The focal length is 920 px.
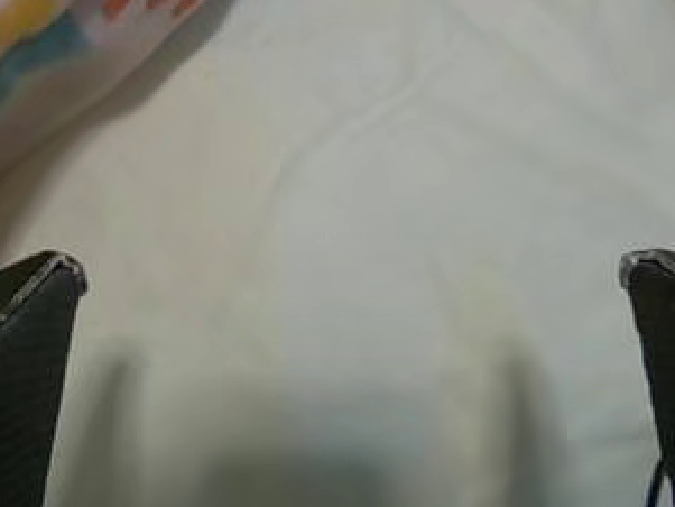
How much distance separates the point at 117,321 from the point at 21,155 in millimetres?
38

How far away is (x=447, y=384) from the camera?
18.6cm

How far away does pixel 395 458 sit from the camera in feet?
0.612

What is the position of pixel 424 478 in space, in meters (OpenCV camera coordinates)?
(0.017, 0.045, 0.188)

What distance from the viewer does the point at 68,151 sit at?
186 mm

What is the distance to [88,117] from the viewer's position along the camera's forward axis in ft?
0.615

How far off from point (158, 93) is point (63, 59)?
0.114 ft

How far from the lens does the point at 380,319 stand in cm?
18.6

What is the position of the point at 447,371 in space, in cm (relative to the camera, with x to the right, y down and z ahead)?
(2.2, 2.4, 18.6)

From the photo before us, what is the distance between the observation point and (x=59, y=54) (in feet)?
0.511

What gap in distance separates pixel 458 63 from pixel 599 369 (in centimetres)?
7.0

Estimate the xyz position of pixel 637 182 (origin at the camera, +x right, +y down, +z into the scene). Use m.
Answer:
(0.063, -0.015, 0.196)

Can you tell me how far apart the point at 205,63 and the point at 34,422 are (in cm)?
11.5

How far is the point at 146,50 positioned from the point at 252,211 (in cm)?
3.9

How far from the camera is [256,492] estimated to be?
18.5 centimetres

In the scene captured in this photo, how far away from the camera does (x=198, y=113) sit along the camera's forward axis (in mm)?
191

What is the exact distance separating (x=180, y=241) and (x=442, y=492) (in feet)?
0.240

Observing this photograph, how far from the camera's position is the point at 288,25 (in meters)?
0.199
